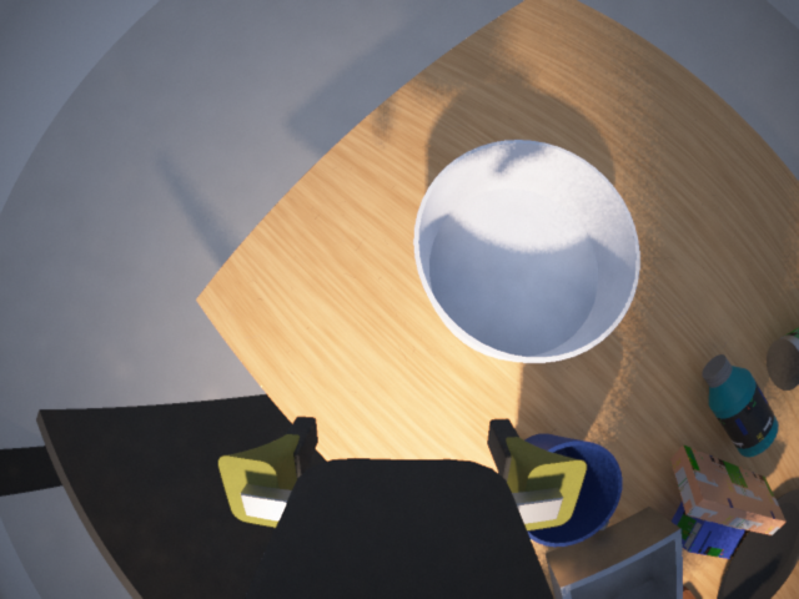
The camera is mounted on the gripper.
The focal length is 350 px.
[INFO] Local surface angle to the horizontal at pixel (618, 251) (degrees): 89
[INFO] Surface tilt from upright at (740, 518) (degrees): 59
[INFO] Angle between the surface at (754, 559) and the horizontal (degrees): 0
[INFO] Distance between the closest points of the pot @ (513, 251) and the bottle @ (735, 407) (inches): 5.2
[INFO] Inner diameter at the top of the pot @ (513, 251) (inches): 6.3
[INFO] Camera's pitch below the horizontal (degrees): 76
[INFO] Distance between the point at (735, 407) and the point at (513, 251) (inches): 10.3
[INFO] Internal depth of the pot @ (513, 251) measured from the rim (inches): 2.8
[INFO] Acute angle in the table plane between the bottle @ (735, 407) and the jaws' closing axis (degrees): 46
